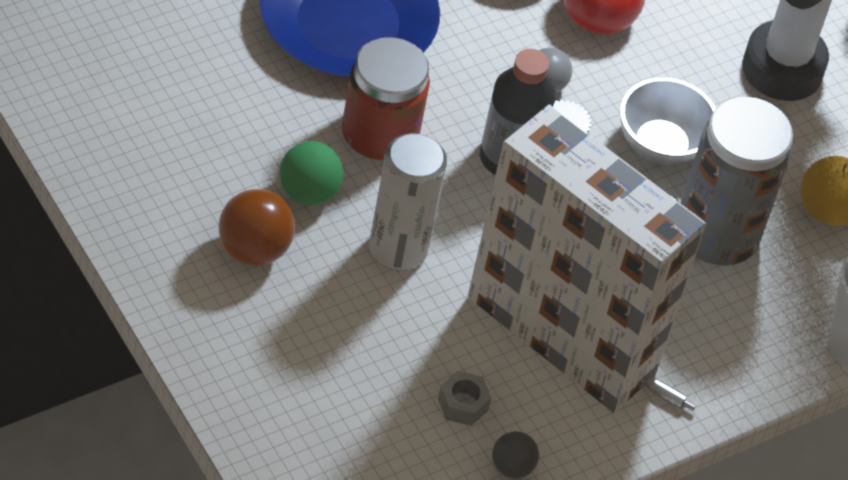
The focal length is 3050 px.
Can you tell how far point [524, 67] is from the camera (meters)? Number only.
2.7
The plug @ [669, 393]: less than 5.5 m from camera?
Yes
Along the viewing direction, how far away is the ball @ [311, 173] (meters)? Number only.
2.7
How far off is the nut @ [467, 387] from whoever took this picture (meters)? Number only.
2.6
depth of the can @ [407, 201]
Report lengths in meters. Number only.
2.6
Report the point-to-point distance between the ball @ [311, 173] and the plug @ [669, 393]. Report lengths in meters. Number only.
0.4
